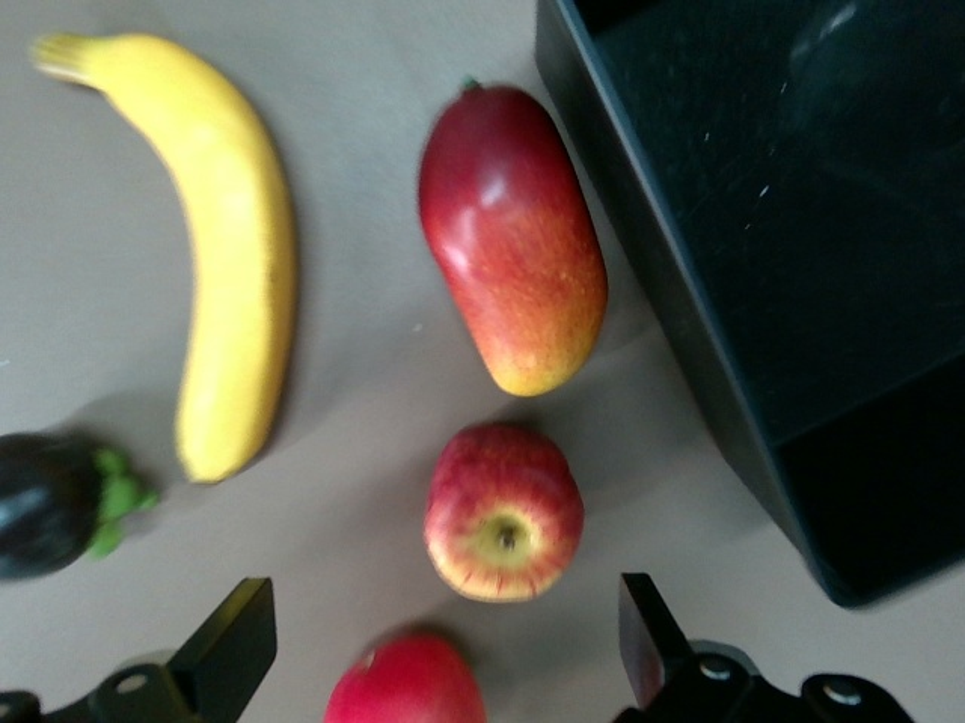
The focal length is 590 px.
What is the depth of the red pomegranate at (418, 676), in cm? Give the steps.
Real size ~ 6.3 cm
Edges: (344, 676), (474, 676)
Apparent size = 474 - 344 = 130 px
Depth = focal length * real size / apparent size = 590 * 6.3 / 130 = 28.6 cm
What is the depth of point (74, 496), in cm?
24.4
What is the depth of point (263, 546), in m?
0.292
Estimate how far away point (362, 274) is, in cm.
26.2
